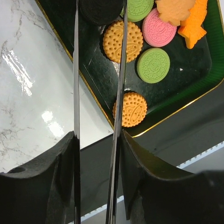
1. Tell me the sideways offset of the dark cookie at (100, 11) relative to the end effector. (in cm)
0.4 centimeters right
2. How much more forward travel do the fingers need to be level with the dark cookie at (100, 11)?
A) 109.0 centimeters B) 25.0 centimeters C) 52.2 centimeters D) 12.0 centimeters
D
